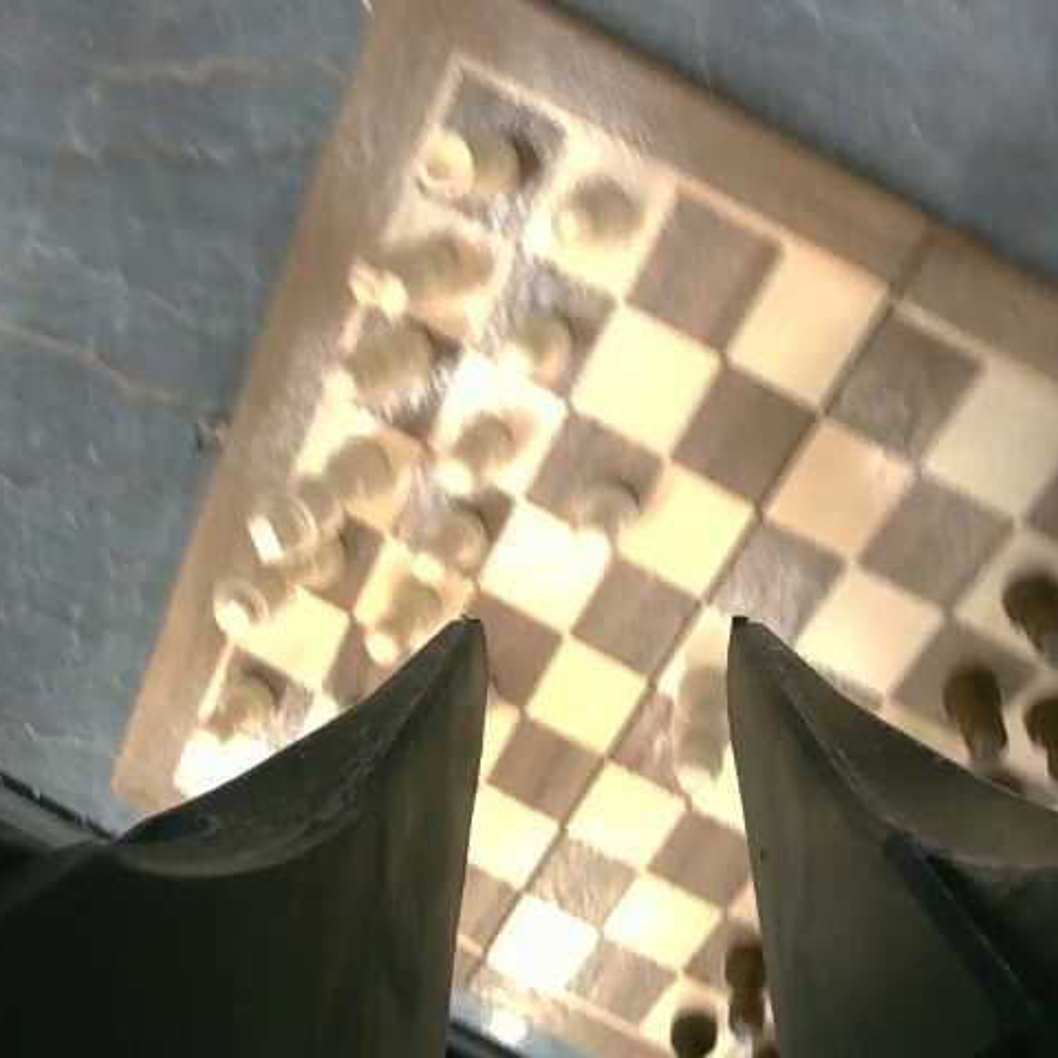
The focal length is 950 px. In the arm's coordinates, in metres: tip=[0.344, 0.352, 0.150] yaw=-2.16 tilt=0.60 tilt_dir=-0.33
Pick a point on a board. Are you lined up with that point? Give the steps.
Board: pixel (657, 397)
Where the gripper would land if lowered vertically: (679, 470)
Error right in the picture ≈ -0.006 m
Error up in the picture ≈ 0.020 m
Picture right, in the arm's axes = (cos(yaw), sin(yaw)) = (cos(-2.16), sin(-2.16)) = (-0.556, -0.831)
Picture up, in the arm's axes = (-sin(yaw), cos(yaw)) = (0.831, -0.556)
Move = error right * picture right + error up * picture up = -0.006 * (-0.556, -0.831) + 0.020 * (0.831, -0.556) = (0.020, -0.006) m
Goal = tip + move = (0.344, 0.352) + (0.020, -0.006) = (0.364, 0.346) m
Distance to move = sqrt(0.020^2 + (-0.006)^2) = 0.021 m
Lined up (within 0.02 m)? 0.021 >= 0.02, so no
